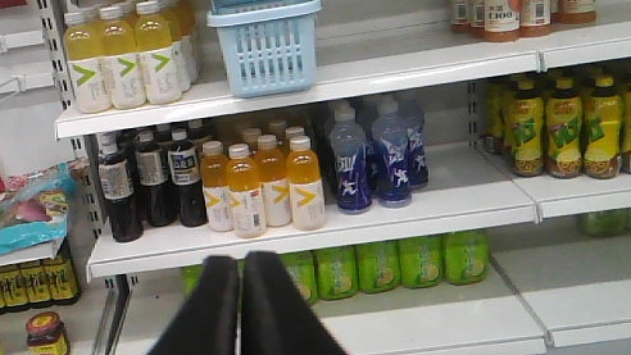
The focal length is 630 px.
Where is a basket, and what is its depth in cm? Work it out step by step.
Position in the image: (264, 30)
Opposite edges: (219, 33), (313, 19)
Apparent span = √((313 − 219)² + (33 − 19)²) = 95 px
Physical span ≈ 16.0 cm
Distance from the camera = focal length × physical span / apparent span = 630 × 16.0 / 95 = 106.1 cm
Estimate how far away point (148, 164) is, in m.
1.324
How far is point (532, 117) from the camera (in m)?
1.293
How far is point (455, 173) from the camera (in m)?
1.407
